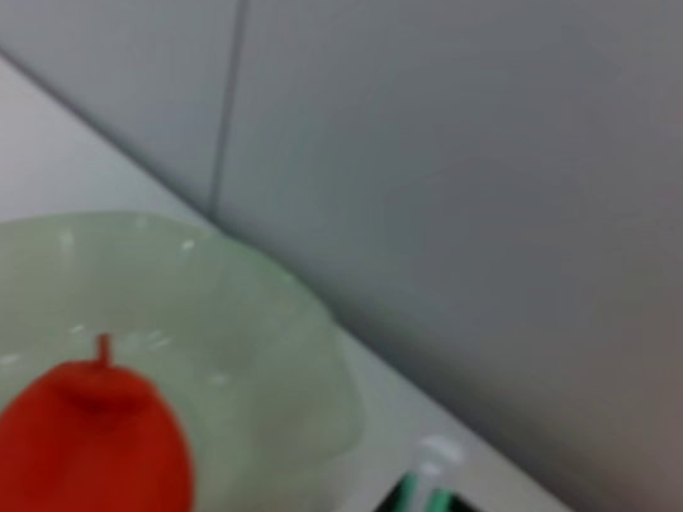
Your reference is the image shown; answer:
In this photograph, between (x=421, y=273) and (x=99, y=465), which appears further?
(x=421, y=273)

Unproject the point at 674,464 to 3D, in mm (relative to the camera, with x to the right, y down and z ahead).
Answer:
(155, 97, 361)

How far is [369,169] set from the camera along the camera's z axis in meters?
0.410

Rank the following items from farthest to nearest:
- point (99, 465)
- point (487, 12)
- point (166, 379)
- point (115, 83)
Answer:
point (115, 83) → point (166, 379) → point (487, 12) → point (99, 465)

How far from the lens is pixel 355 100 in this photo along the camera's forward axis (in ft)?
1.307

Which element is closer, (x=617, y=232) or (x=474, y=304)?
(x=617, y=232)

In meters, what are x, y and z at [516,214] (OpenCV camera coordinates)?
(0.082, -0.019, 0.363)

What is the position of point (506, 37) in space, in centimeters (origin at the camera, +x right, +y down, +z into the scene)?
(7.0, -9.3, 33.2)

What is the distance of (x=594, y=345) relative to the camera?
14.31 inches

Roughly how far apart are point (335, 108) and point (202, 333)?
0.456 feet

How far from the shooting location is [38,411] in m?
0.292

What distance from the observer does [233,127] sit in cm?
46.8

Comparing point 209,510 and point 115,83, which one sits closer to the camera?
point 209,510

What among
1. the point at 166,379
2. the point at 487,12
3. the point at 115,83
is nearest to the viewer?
the point at 487,12

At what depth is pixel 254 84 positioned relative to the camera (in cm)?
44.3

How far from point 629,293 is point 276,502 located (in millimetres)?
181

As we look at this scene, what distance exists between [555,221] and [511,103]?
0.057 m

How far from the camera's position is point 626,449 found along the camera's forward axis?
1.228 ft

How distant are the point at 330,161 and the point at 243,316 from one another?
0.328 ft

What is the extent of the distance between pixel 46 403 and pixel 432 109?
21.5 cm

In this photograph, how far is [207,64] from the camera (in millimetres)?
462

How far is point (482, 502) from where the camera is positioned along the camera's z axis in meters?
0.381

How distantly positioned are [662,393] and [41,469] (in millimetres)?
264
